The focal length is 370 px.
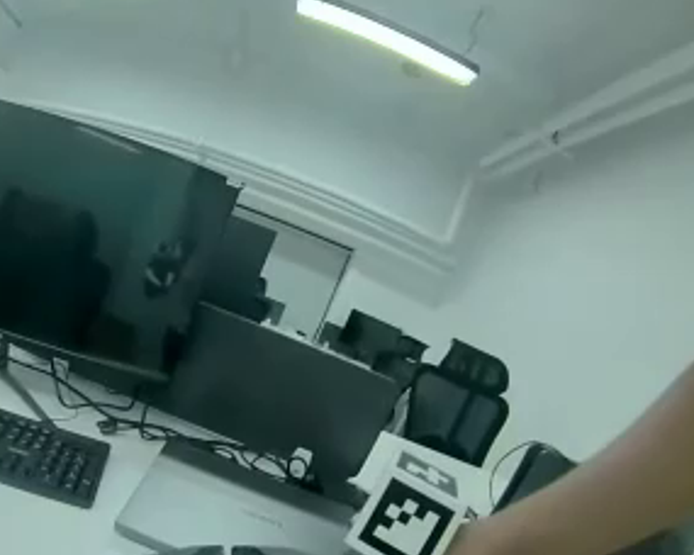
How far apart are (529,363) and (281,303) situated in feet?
7.28

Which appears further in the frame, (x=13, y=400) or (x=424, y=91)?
(x=424, y=91)

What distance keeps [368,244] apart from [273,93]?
1.71 metres

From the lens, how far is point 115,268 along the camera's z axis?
0.49m

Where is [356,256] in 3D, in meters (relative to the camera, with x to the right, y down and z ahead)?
(0.100, -0.209, 3.856)

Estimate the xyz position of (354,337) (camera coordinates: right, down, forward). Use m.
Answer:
(0.082, 0.568, 3.594)

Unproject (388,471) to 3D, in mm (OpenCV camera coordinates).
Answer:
(36, 136, 248)

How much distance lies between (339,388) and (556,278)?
7.820ft

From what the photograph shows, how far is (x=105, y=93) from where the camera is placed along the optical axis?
3159mm

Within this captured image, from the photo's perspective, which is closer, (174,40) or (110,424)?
(110,424)

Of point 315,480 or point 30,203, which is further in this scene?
point 315,480

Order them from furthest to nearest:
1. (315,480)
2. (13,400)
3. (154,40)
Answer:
(154,40)
(315,480)
(13,400)

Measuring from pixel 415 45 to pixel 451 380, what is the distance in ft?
6.56

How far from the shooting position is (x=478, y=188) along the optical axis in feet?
12.39

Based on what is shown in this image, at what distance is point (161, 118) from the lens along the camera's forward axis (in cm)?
325.1

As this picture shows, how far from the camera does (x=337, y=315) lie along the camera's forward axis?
12.402 ft

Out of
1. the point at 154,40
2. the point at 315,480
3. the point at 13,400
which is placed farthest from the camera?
the point at 154,40

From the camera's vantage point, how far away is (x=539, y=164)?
3348 mm

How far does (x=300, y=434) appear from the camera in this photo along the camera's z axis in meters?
0.69

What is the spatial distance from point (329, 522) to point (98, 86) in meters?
4.36

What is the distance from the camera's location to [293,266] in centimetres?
383.9

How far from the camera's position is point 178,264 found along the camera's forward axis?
538 mm

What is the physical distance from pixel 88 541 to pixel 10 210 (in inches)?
19.50
